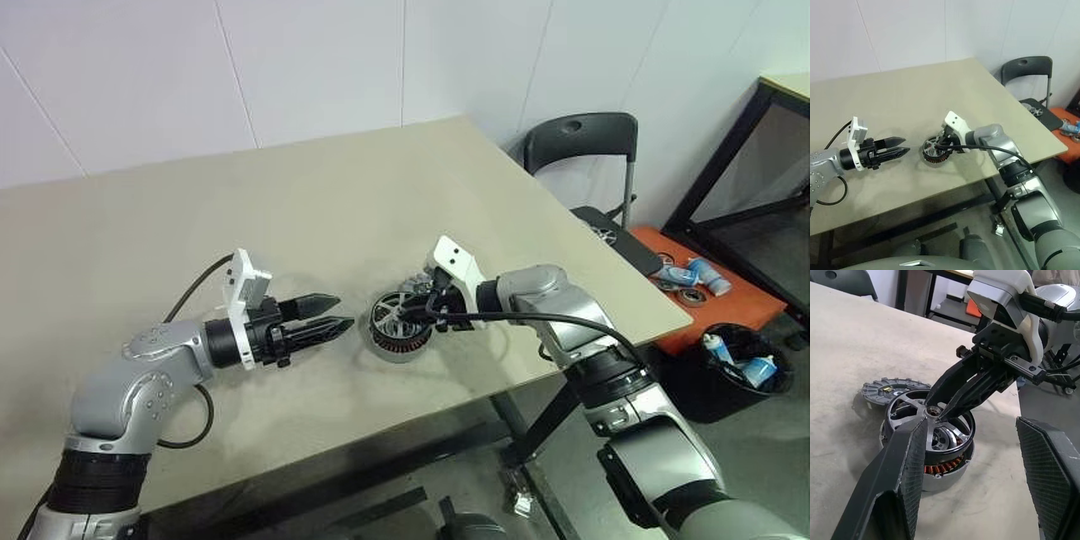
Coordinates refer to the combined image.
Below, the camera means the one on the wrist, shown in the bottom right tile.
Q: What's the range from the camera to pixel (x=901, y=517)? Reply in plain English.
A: Looking through the camera, pixel (x=901, y=517) is about 0.065 meters away.
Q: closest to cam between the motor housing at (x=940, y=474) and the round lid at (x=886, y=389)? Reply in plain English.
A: Looking at the motor housing at (x=940, y=474) and the round lid at (x=886, y=389), what sits nearer the lens is the motor housing.
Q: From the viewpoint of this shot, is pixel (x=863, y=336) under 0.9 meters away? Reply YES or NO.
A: YES
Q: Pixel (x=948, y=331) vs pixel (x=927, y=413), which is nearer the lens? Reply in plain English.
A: In the comparison between pixel (x=948, y=331) and pixel (x=927, y=413), the closer to the camera is pixel (x=927, y=413).
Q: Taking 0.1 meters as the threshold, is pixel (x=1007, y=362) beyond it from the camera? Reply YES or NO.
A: YES
